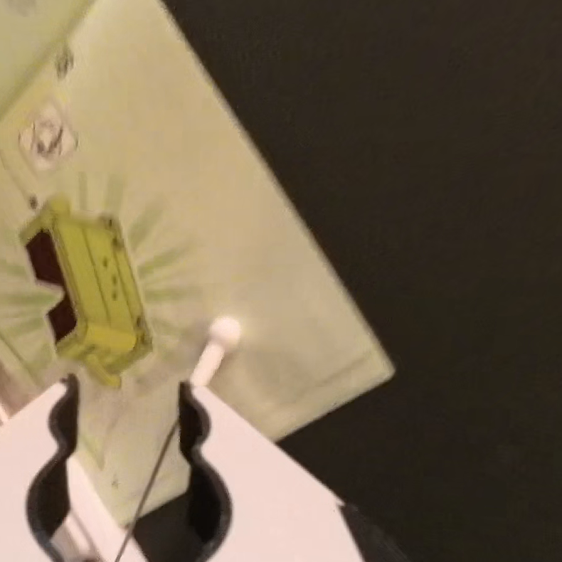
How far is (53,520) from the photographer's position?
91 millimetres

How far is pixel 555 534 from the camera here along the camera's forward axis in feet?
0.50

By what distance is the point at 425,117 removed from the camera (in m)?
0.16

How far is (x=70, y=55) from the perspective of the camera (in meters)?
0.18

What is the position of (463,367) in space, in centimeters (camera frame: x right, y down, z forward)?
(4.2, 2.3, 15.5)

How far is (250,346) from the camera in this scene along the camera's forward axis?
0.17 meters

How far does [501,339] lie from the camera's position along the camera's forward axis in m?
0.15

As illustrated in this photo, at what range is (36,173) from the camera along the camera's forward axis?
183 millimetres

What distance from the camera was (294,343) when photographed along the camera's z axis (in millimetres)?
165

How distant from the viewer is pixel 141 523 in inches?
6.90

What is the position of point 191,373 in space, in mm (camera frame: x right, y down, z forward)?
(-27, 28, 171)

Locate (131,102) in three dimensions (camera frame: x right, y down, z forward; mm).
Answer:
(-45, -49, 179)
